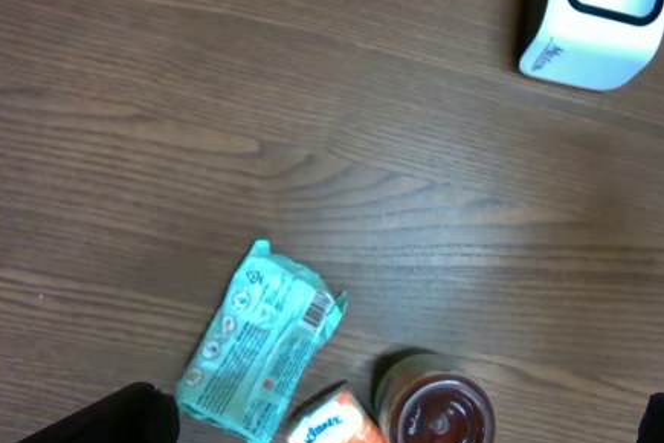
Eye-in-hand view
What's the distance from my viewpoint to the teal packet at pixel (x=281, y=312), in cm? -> 33.5cm.
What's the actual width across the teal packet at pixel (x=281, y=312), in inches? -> 2.7in.
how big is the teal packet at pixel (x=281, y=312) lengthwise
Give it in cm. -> 11.5cm.
